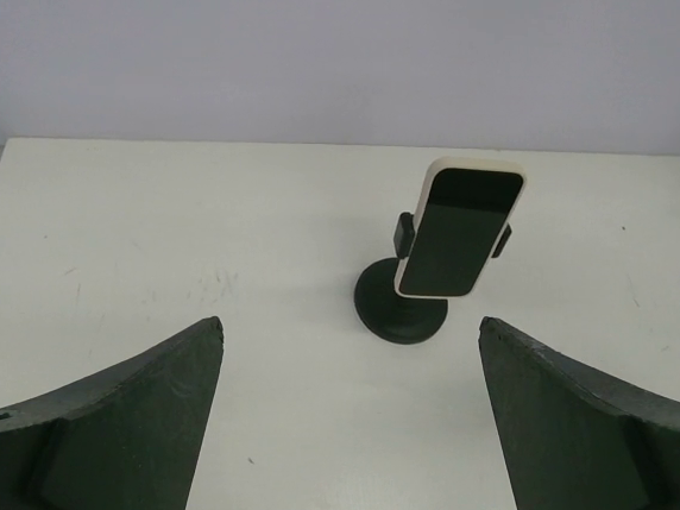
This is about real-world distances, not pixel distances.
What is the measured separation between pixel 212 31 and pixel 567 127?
21.30 inches

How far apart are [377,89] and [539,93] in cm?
23.9

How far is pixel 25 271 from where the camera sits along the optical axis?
20.17 inches

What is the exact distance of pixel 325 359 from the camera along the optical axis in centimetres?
50.3

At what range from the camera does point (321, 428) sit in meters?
0.46

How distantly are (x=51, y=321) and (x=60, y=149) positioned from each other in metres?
0.25

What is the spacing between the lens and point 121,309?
0.50 m

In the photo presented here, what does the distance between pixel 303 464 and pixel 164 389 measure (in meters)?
0.37

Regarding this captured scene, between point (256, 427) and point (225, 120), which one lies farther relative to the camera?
point (225, 120)

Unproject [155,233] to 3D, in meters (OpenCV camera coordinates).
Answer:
(-0.220, -0.025, 0.563)

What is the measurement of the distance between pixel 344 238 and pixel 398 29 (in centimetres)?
26.0

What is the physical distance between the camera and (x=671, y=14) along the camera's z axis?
58.9cm

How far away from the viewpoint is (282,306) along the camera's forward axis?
53.2cm

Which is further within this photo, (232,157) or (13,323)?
(232,157)

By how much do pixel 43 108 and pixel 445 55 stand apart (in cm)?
50.7

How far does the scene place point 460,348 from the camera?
53.3 cm

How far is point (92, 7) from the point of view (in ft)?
1.65

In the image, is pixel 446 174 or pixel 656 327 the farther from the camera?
pixel 656 327

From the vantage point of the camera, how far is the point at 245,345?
49.9 cm

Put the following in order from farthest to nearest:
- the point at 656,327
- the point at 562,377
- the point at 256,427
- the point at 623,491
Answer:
the point at 656,327 → the point at 256,427 → the point at 562,377 → the point at 623,491

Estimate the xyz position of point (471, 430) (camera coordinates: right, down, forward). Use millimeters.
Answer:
(139, 186, 480)

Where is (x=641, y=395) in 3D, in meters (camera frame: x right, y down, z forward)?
(0.056, 0.026, 0.083)

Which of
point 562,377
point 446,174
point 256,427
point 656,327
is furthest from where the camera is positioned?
point 656,327
